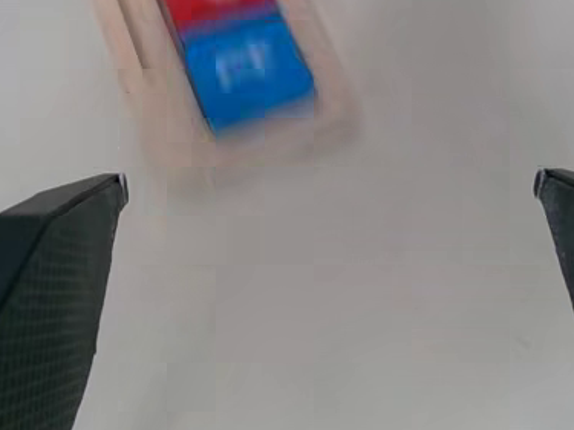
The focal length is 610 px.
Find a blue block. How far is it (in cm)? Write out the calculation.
Pixel: (247, 69)
Endpoints: (194, 90), (299, 50)
Span in pixels = √((299 − 194)² + (90 − 50)²) = 112 px
Physical span ≈ 3.4 cm
Depth = focal length × physical span / span in pixels = 610 × 3.4 / 112 = 18.5 cm
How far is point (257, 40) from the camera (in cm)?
18.7
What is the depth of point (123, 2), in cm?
20.0
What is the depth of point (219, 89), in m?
0.181
